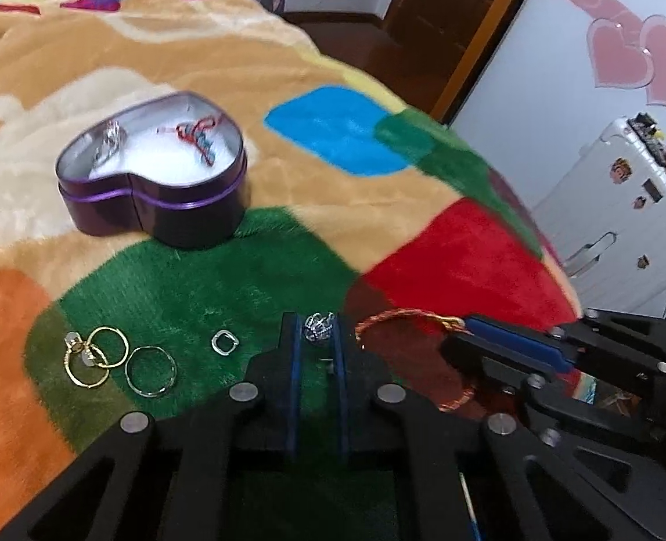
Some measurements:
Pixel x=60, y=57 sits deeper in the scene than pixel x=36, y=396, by 9.2 cm.
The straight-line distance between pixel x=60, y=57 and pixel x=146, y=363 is 26.3 cm.
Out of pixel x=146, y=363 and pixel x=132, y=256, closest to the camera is pixel x=146, y=363.
